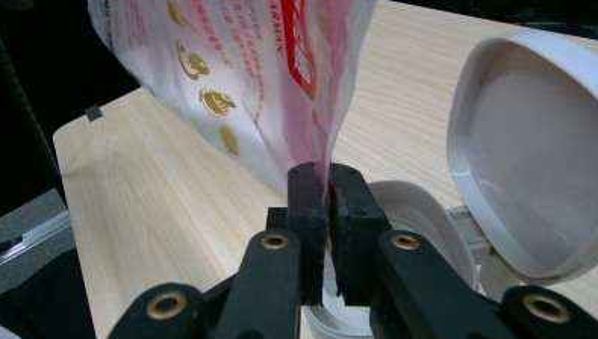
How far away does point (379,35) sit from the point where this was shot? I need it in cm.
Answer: Depth: 50.9 centimetres.
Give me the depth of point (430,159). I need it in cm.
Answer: Point (430,159) sits about 31.2 centimetres away.
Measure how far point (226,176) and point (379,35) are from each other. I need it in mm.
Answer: Roughly 334 millimetres in a straight line.
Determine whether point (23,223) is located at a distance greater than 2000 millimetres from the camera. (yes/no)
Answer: No
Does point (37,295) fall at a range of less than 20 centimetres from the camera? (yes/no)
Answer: No
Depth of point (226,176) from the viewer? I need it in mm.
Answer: Maybe 350 millimetres.
